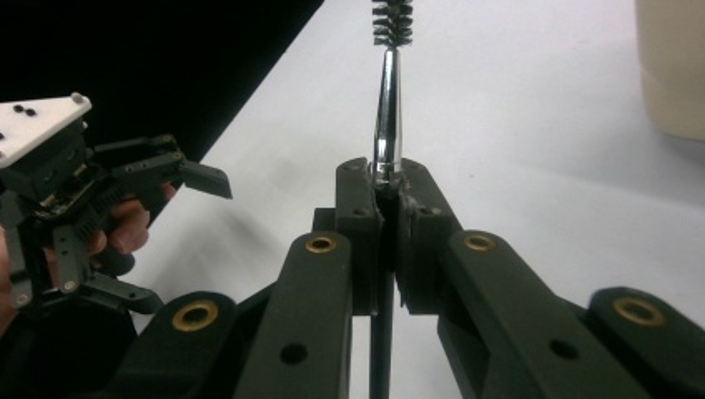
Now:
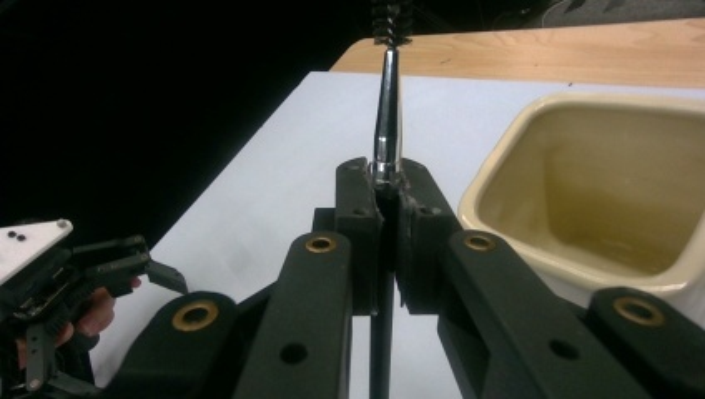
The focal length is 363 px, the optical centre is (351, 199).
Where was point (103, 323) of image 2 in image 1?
[138, 240]
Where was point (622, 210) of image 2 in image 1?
out of view
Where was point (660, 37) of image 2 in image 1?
out of view
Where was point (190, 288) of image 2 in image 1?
[228, 211]
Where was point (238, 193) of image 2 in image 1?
[270, 114]
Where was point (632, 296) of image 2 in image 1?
on the gripper
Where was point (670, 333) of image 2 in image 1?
on the gripper
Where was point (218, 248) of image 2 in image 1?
[255, 168]
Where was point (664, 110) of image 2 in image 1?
out of view
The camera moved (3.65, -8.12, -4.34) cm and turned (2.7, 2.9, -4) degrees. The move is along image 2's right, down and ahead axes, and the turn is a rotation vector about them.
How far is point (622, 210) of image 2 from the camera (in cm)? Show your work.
In image 1: out of view, so can't triangulate
Estimated depth ≈ 18.5 cm
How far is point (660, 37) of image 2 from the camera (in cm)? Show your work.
In image 1: out of view, so can't triangulate
Estimated depth ≈ 30.6 cm
